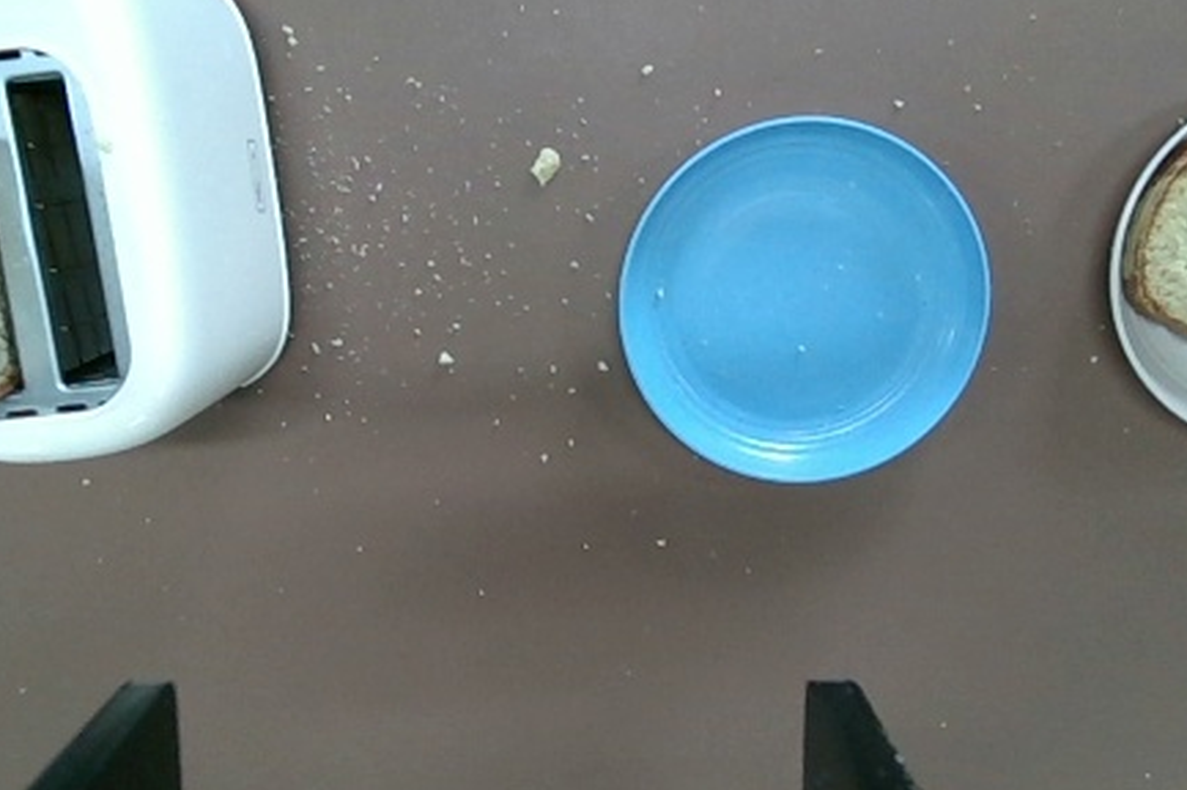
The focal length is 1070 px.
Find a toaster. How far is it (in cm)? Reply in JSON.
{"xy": [100, 72], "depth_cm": 42.0}
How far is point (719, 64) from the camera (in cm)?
56.8
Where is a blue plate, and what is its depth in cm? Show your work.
Location: (807, 289)
Edges: (620, 300), (988, 300)
Apparent size = 988 − 620 = 368 px
Actual size ≈ 19.4 cm
Depth = focal length × actual size ÷ apparent size = 1070 × 19.4 ÷ 368 = 56.4 cm
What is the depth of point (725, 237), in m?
0.58
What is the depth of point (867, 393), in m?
0.59
